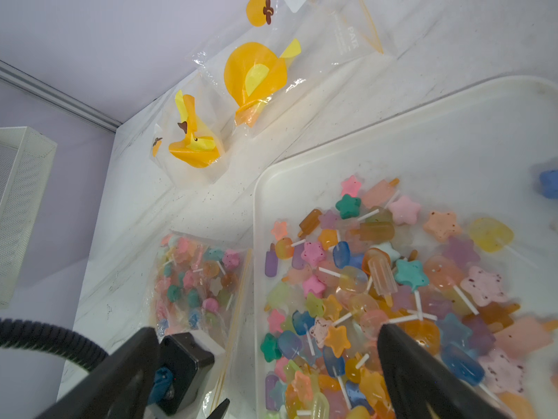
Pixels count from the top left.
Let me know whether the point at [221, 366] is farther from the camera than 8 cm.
Yes.
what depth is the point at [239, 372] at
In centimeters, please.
26.7 cm.
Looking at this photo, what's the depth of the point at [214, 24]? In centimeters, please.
About 43.2 cm from the camera.
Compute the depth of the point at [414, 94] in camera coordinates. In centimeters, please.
I'd estimate 23.5 cm.
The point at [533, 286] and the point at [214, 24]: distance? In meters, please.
They're about 0.543 m apart.
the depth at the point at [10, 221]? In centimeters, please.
40.2 cm.
